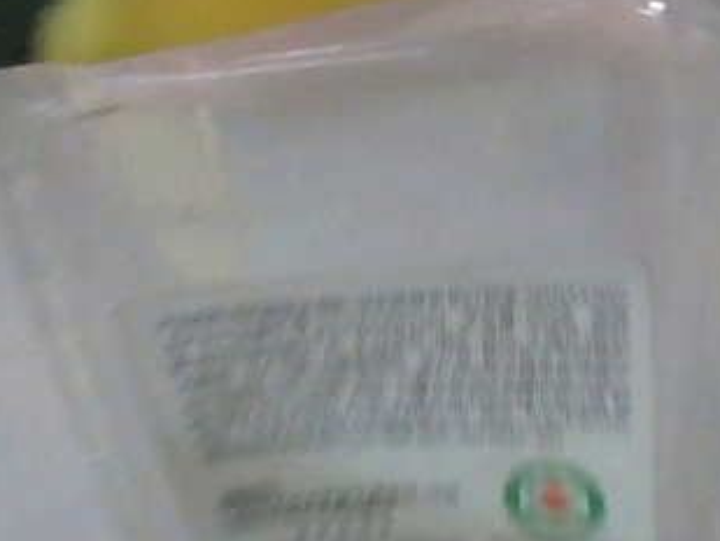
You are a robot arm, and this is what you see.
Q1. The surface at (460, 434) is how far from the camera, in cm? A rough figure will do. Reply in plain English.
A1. The surface at (460, 434) sits about 12 centimetres away.

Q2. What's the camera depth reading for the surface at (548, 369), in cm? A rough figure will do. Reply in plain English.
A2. Depth: 11 centimetres.

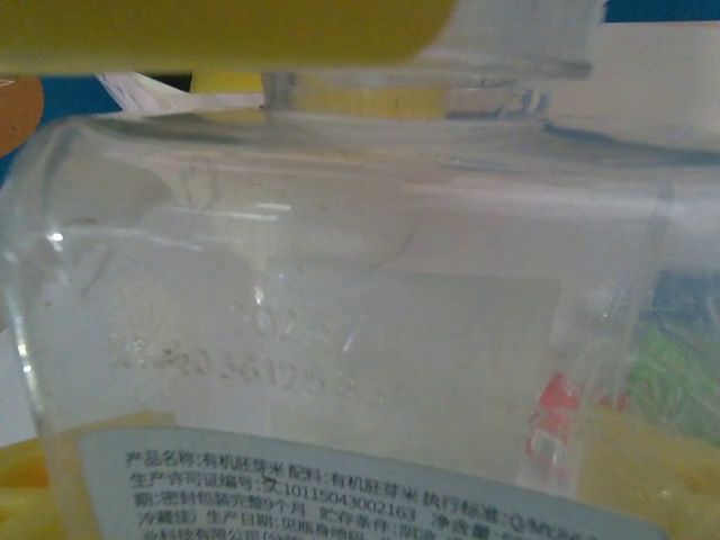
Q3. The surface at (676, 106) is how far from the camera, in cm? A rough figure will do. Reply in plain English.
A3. The surface at (676, 106) sits about 48 centimetres away.

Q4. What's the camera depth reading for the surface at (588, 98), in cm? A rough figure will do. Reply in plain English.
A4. Depth: 53 centimetres.

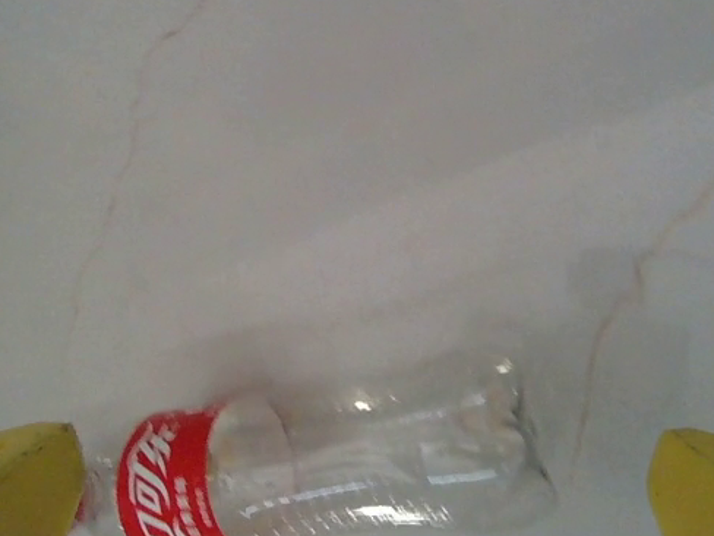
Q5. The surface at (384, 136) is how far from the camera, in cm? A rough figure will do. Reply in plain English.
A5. The surface at (384, 136) sits about 25 centimetres away.

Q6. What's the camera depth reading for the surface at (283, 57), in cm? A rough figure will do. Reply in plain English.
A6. Depth: 27 centimetres.

